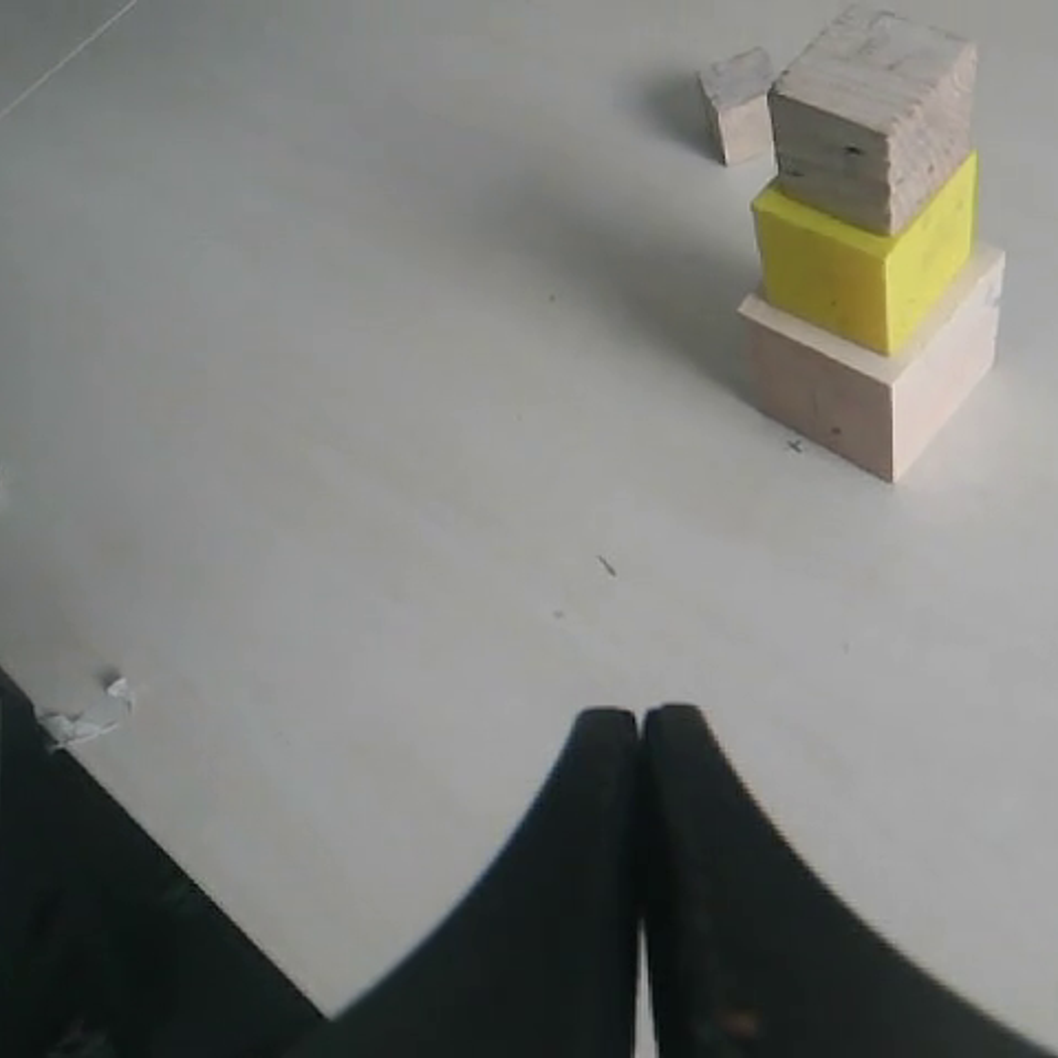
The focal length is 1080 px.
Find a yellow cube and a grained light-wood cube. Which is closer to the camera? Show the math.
Yellow cube: pixel (862, 285), depth ~ 41.0 cm
Grained light-wood cube: pixel (873, 408), depth ~ 45.4 cm
Comparison: 41.0 < 45.4
Closer to the camera: yellow cube
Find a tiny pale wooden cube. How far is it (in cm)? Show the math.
Position in the image: (735, 87)
Edges: (732, 58), (753, 157)
Size in pixels = sqrt((753 - 732)**2 + (157 - 58)**2) = 101 px
True size ~ 5.4 cm
Distance = focal length * true size / size in pixels = 1080 * 5.4 / 101 = 57.7 cm
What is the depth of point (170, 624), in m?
0.546
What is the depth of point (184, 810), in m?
0.494
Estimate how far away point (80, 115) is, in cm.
77.9
